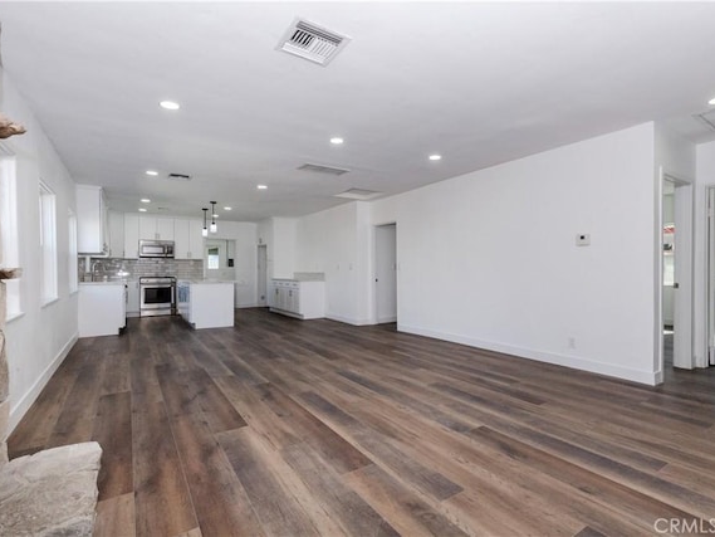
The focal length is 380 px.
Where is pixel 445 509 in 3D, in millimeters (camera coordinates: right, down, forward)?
(420, 1147, 1805)

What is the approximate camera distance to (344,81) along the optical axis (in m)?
2.74

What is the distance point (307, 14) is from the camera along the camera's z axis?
6.68 feet

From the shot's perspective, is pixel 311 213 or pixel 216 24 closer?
pixel 216 24

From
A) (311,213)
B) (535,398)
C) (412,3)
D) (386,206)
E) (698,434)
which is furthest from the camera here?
(311,213)

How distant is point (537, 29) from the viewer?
2135mm

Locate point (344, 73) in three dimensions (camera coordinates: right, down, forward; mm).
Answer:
(-84, -1338, 2633)

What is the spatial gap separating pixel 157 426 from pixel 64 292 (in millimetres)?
3281

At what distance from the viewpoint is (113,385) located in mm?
3823

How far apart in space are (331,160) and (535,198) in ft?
8.23

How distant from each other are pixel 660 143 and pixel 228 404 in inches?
182

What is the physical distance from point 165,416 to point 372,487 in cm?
185

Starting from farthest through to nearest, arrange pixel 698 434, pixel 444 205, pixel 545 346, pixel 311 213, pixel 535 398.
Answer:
pixel 311 213
pixel 444 205
pixel 545 346
pixel 535 398
pixel 698 434

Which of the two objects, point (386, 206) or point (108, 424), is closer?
point (108, 424)

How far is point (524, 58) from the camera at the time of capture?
2.42 metres

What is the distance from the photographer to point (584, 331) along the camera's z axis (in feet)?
13.1

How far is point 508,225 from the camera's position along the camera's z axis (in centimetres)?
481

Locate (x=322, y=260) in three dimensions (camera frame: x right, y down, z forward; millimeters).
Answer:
(-807, -173, 8914)

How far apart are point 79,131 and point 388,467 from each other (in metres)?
4.11

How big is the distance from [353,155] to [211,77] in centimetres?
205

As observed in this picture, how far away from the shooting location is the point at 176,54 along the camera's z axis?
2423mm

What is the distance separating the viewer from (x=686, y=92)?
9.47ft

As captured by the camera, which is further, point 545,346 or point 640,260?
point 545,346
